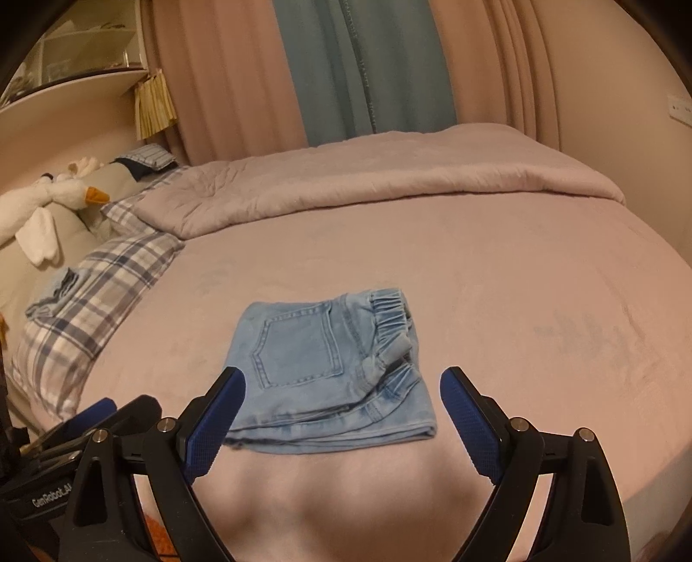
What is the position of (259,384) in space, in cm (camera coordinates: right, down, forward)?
(-9.1, 9.7, 27.5)

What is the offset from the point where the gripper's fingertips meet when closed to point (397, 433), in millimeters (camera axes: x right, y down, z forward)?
(49, 91, 93)

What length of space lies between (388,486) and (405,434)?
52 millimetres

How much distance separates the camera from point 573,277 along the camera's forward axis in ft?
1.03

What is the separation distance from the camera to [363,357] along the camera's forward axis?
0.26 metres

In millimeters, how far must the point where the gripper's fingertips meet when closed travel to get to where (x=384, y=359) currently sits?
121

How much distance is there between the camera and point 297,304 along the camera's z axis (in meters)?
0.34

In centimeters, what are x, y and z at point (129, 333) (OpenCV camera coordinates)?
(-48.7, 8.6, 46.9)

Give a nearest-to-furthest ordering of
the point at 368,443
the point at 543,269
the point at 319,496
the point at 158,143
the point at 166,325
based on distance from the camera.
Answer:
1. the point at 319,496
2. the point at 368,443
3. the point at 543,269
4. the point at 166,325
5. the point at 158,143

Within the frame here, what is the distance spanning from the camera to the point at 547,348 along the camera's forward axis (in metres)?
0.25

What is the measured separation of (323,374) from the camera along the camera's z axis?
0.880 ft

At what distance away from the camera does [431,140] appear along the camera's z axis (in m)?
0.99

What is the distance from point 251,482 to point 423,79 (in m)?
1.61

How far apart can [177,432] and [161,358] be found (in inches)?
16.29

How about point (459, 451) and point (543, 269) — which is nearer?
point (459, 451)

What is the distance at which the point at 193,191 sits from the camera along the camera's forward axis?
3.031ft

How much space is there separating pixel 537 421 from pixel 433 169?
0.63 metres

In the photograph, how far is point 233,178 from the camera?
1.11 metres

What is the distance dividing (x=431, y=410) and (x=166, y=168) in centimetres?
155.6

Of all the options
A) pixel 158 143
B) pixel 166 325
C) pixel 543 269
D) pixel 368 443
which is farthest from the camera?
pixel 158 143

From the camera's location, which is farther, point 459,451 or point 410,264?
point 410,264

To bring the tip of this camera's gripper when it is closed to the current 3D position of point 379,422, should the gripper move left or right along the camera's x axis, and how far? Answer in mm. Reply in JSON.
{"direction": "right", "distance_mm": 34}

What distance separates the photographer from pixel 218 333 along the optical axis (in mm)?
401

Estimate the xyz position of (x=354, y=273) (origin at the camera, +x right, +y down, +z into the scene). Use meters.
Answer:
(0.019, -0.038, 0.450)

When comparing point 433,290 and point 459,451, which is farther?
point 433,290

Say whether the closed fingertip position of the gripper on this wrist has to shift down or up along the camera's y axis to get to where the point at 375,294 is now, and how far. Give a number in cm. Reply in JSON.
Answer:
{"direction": "up", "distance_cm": 3.8}

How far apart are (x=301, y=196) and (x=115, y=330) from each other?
627 mm
